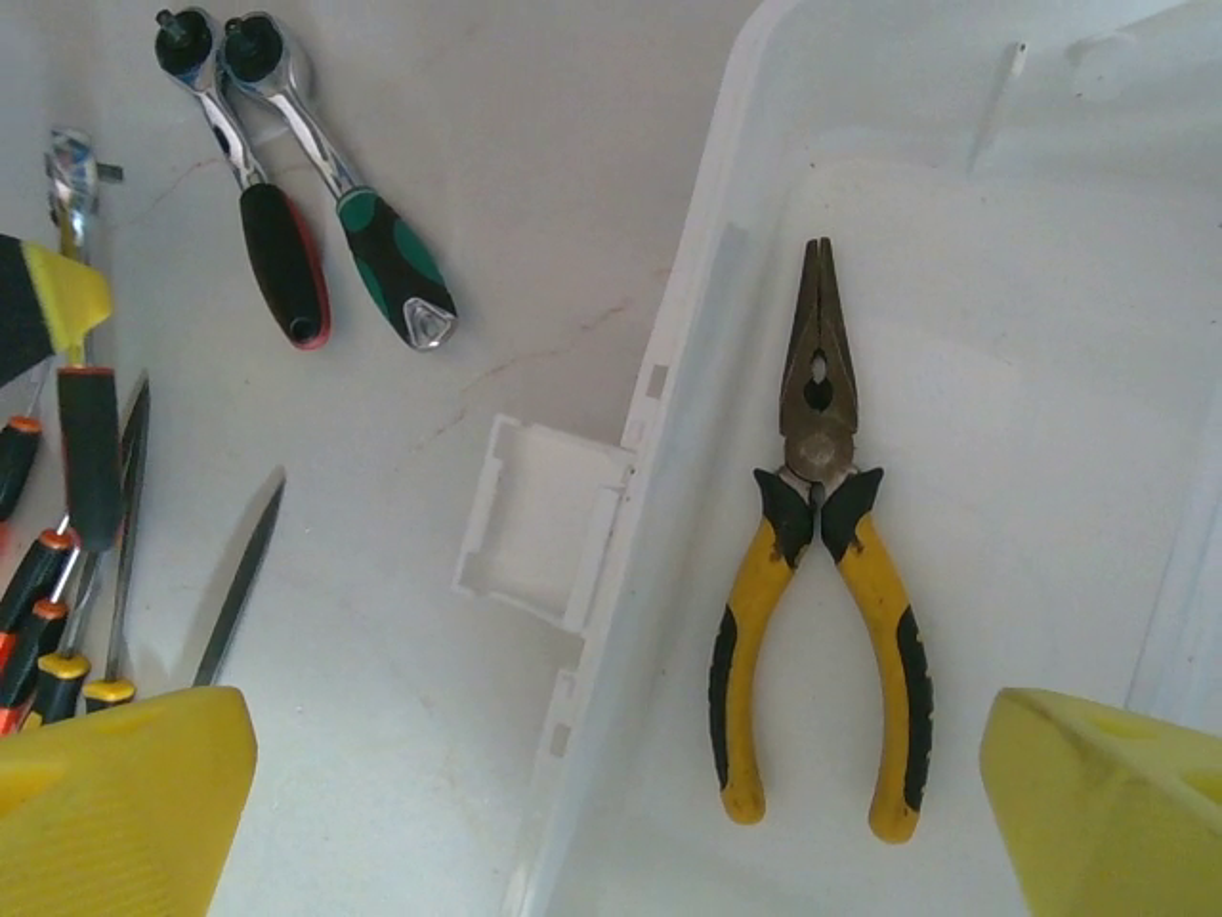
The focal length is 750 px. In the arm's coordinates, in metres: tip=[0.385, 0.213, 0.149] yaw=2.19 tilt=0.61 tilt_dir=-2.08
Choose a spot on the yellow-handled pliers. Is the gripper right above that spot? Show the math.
Yellow-handled pliers: pixel (820, 451)
Spot straight below the gripper: (742, 609)
Gap right in the image ≈ 0.022 m
Gap up in the image ≈ 0.043 m
Image right, in the arm's axes = (cos(yaw), sin(yaw)) = (cos(2.19), sin(2.19)) = (-0.580, 0.814)
Image up, in the arm's axes = (-sin(yaw), cos(yaw)) = (-0.814, -0.580)
Move = gap right · image right + gap up · image up = 0.022 · (-0.580, 0.814) + 0.043 · (-0.814, -0.580) = (-0.048, -0.007) m
Goal = tip + move = (0.385, 0.213) + (-0.048, -0.007) = (0.337, 0.206) m
Distance to move = √((-0.048)² + (-0.007)²) = 0.049 m
Lined up (within 0.02 m)? 0.049 ≥ 0.02, so no
